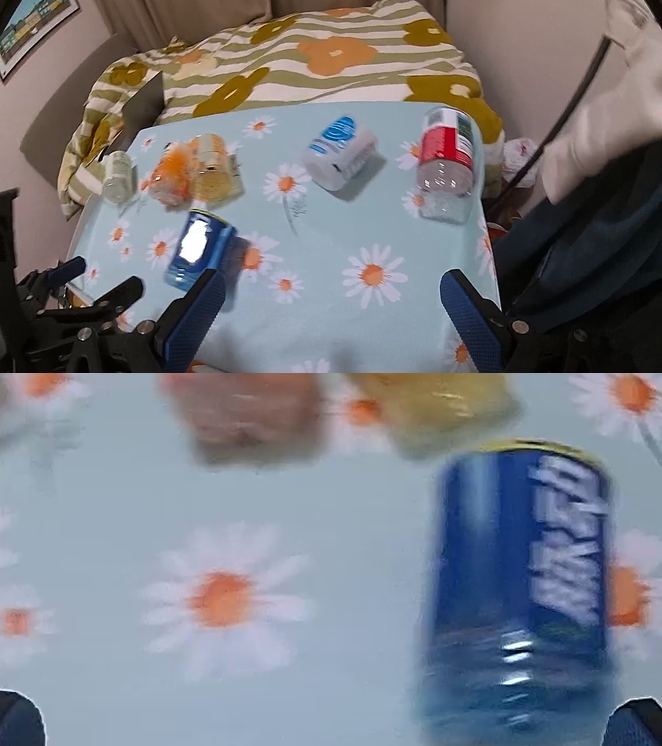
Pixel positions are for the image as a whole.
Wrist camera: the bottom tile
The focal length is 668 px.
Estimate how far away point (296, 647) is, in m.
0.244
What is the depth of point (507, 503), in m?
0.200
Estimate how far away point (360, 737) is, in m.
0.227
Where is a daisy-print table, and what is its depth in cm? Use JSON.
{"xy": [117, 714], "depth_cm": 23.5}
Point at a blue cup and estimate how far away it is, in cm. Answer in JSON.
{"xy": [522, 600], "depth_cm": 18.3}
